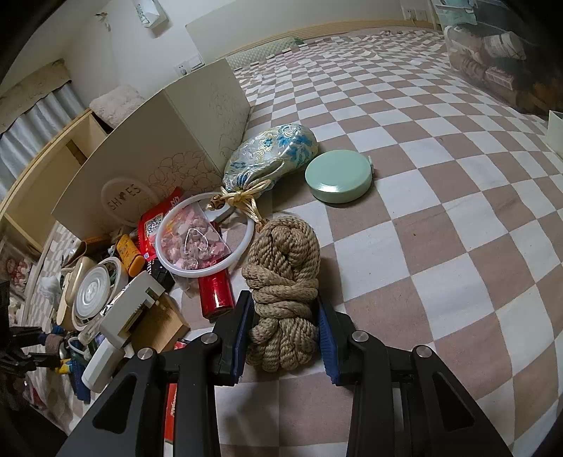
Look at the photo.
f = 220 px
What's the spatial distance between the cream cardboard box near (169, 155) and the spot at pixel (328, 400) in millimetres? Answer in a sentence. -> They're about 213 mm apart.
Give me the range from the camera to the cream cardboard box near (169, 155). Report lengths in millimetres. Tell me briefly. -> 165 mm, roughly.
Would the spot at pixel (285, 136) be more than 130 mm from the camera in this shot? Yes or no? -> Yes.
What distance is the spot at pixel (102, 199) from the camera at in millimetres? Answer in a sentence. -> The spot at pixel (102, 199) sits about 189 mm away.
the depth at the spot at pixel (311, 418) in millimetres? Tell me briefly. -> 76 mm, roughly.
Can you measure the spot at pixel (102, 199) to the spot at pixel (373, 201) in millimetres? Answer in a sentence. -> I'd say 283 mm.
